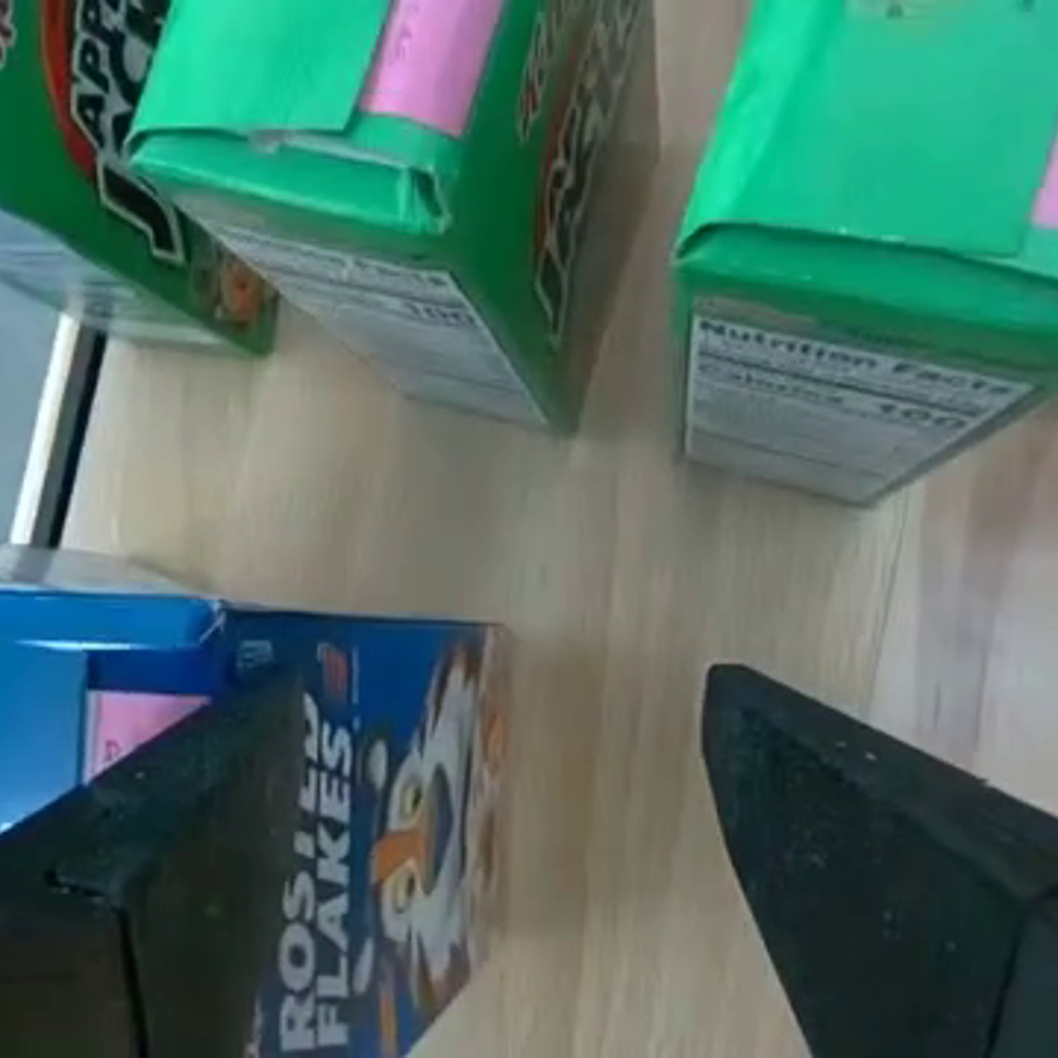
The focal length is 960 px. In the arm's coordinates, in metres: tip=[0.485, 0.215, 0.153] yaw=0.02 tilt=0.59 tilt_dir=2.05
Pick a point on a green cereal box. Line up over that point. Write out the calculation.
Green cereal box: at (374, 133)
Going straight down, the gripper lands at: (607, 703)
Gap right in the image ≈ -0.008 m
Gap up in the image ≈ 0.058 m
Image right, in the arm's axes = (cos(yaw), sin(yaw)) = (cos(0.02), sin(0.02)) = (1.000, 0.020)
Image up, in the arm's axes = (-sin(yaw), cos(yaw)) = (-0.020, 1.000)
Move = gap right · image right + gap up · image up = -0.008 · (1.000, 0.020) + 0.058 · (-0.020, 1.000) = (-0.009, 0.058) m
New position = tip + move = (0.485, 0.215) + (-0.009, 0.058) = (0.476, 0.273) m
Length of the move = √((-0.009)² + 0.058²) = 0.059 m
Lined up to begin with (within 0.02 m)? 0.059 ≥ 0.02, so no
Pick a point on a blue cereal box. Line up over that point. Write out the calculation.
Blue cereal box: at (69, 674)
Going straight down, the gripper lands at: (607, 703)
Gap right in the image ≈ -0.045 m
Gap up in the image ≈ 0.003 m
Image right, in the arm's axes = (cos(yaw), sin(yaw)) = (cos(0.02), sin(0.02)) = (1.000, 0.020)
Image up, in the arm's axes = (-sin(yaw), cos(yaw)) = (-0.020, 1.000)
Move = gap right · image right + gap up · image up = -0.045 · (1.000, 0.020) + 0.003 · (-0.020, 1.000) = (-0.045, 0.002) m
New position = tip + move = (0.485, 0.215) + (-0.045, 0.002) = (0.440, 0.217) m
Length of the move = √((-0.045)² + 0.002²) = 0.045 m
Lined up to begin with (within 0.02 m)? 0.045 ≥ 0.02, so no
